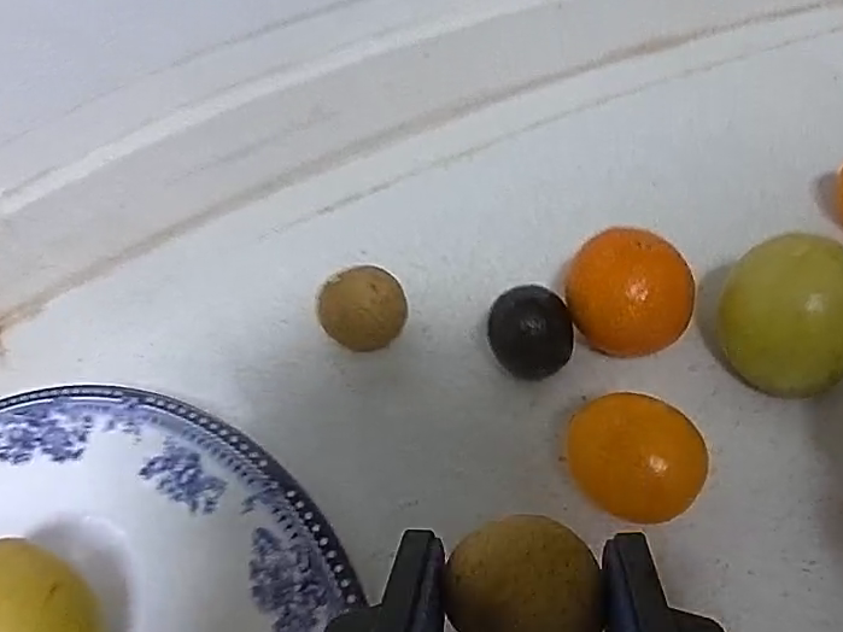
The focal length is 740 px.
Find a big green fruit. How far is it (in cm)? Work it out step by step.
Position in the image: (795, 305)
Endpoints: (794, 233), (794, 396)
Apparent size = 396 - 233 = 163 px
Real size: about 4.7 cm
Depth = focal length * real size / apparent size = 740 * 4.7 / 163 = 21.3 cm
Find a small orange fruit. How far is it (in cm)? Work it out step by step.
Position in the image: (634, 452)
Endpoints: (569, 423), (700, 489)
Apparent size = sqrt((700 - 569)^2 + (489 - 423)^2) = 147 px
Real size: about 3.8 cm
Depth = focal length * real size / apparent size = 740 * 3.8 / 147 = 19.1 cm
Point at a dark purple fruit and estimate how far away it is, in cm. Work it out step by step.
Position in the image: (527, 327)
Endpoints: (530, 285), (530, 379)
Apparent size = 379 - 285 = 94 px
Real size: about 2.7 cm
Depth = focal length * real size / apparent size = 740 * 2.7 / 94 = 21.3 cm
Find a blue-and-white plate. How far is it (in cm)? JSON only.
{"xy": [212, 561], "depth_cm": 17.8}
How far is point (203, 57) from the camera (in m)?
0.25
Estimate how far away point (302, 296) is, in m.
0.25
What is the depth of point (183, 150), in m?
0.25
